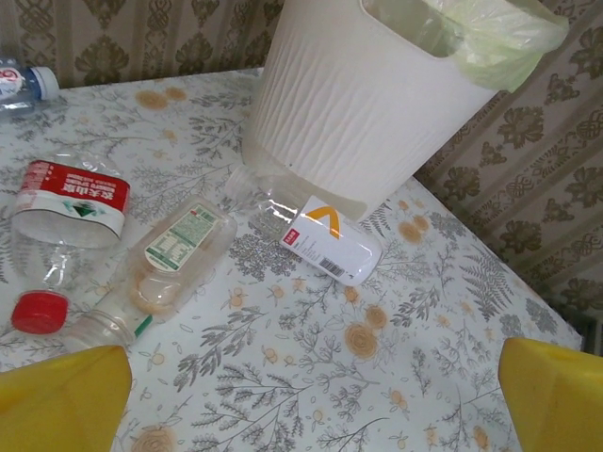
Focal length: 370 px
If I'm looking into the lens and want the crushed red-labelled bottle at column 71, row 201 moved next to the orange chevron, do I move it to my left or right?
[A] right
[B] left
=> [B] left
Packing a shelf left to right in the order shown in the photo, does the crushed red-labelled bottle at column 71, row 201 go in before or after the orange chevron?
[A] before
[B] after
=> [A] before
